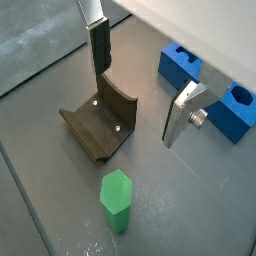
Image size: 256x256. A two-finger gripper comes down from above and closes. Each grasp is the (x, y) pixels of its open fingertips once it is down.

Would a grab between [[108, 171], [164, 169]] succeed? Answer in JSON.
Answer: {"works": false, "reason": "slips"}

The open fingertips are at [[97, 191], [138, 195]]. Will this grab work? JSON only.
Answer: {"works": true}

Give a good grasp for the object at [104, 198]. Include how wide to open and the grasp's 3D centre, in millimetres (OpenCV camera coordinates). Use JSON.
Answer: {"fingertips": [[94, 205], [139, 197]], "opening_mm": 60, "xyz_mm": [-10, 74, 209]}

